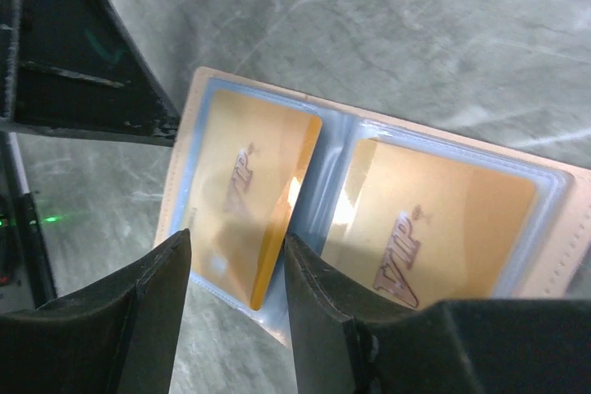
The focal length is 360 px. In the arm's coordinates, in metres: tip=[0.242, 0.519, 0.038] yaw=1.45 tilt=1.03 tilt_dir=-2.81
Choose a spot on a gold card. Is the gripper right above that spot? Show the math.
Gold card: at (430, 217)
Going straight down, the gripper lands at: (248, 238)
Offset right in the image: about 0.071 m
Offset up in the image: about 0.012 m
Image right, in the arm's axes = (cos(yaw), sin(yaw)) = (cos(1.45), sin(1.45)) = (0.121, 0.993)
Image up, in the arm's axes = (-sin(yaw), cos(yaw)) = (-0.993, 0.121)
Move = offset right * image right + offset up * image up = 0.071 * (0.121, 0.993) + 0.012 * (-0.993, 0.121) = (-0.003, 0.072) m
Goal = tip + move = (0.242, 0.519) + (-0.003, 0.072) = (0.239, 0.591) m
Distance to move = sqrt((-0.003)^2 + 0.072^2) = 0.072 m
Lined up (within 0.02 m)? 0.072 >= 0.02, so no
